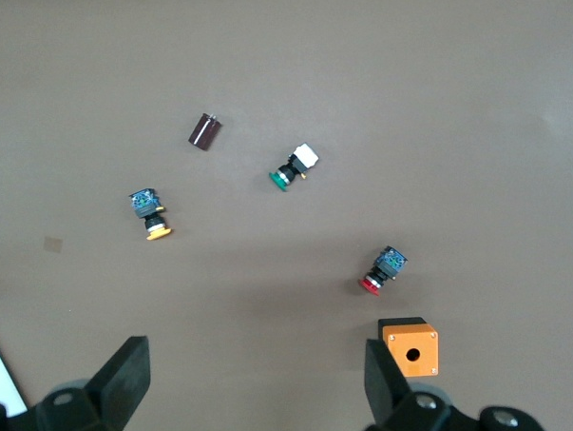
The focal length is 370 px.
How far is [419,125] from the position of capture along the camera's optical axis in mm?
593

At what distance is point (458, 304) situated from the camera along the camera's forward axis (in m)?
0.62

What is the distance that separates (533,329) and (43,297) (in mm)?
842

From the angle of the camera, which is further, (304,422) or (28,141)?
(304,422)

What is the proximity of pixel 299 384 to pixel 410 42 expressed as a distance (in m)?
0.60

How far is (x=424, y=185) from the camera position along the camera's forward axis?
603 mm

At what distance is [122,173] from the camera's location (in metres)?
0.60

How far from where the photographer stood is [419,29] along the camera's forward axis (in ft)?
1.89

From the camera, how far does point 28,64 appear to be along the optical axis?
22.90 inches

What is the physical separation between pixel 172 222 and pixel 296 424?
1.364 ft

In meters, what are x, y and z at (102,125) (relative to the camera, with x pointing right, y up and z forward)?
(-0.300, 0.147, 0.592)

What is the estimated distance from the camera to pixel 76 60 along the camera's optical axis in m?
0.58

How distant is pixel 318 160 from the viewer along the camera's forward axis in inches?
23.57

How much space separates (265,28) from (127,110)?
0.26 meters

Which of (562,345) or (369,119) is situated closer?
(369,119)

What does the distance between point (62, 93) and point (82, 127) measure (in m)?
0.06

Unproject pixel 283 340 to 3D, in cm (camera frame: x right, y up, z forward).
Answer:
(-0.5, -21.3, 63.1)

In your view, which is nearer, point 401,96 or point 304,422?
point 401,96

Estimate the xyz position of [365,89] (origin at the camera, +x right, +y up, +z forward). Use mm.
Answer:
(126, 201, 587)

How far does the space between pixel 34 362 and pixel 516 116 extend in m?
0.91

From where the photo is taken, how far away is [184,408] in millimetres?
643
